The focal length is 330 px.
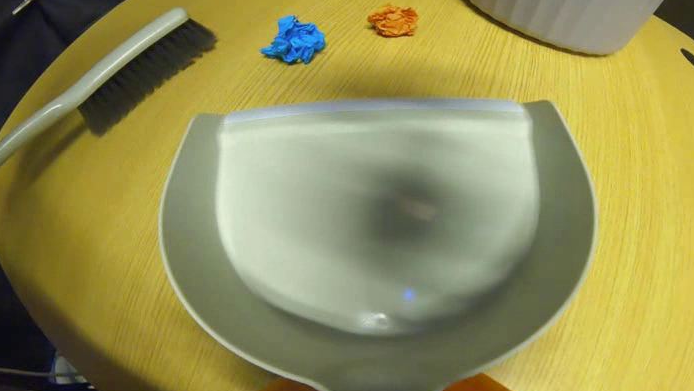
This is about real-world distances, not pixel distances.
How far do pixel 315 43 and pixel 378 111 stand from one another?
4.00 inches

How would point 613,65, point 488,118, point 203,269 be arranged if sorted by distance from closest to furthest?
point 203,269 → point 488,118 → point 613,65

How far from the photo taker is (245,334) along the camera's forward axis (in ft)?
0.399

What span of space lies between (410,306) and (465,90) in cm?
15.9

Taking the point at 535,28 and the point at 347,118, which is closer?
the point at 347,118

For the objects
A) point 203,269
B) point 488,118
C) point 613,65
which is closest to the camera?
point 203,269

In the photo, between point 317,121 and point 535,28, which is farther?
point 535,28

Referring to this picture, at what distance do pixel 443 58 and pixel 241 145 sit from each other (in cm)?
15.8

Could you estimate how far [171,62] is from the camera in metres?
0.228

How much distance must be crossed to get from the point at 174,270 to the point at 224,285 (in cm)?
2.8

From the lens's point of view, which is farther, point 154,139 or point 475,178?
point 154,139

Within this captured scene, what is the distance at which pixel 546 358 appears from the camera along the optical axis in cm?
12.2

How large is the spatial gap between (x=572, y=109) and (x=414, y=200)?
0.146 metres

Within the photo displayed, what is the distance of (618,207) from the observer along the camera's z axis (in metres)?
0.148

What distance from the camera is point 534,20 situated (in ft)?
0.628

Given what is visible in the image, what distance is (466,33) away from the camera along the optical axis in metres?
0.222

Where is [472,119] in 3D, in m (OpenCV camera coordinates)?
(0.069, -0.049, 0.165)

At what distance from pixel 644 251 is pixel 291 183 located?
0.222 metres

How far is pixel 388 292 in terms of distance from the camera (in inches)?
5.84

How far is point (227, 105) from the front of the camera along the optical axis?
0.704 ft

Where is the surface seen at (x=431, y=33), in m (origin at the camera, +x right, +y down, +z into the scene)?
(0.064, -0.151, 0.225)

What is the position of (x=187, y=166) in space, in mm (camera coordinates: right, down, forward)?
(-88, -19, 161)

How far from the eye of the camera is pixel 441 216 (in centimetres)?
15.8
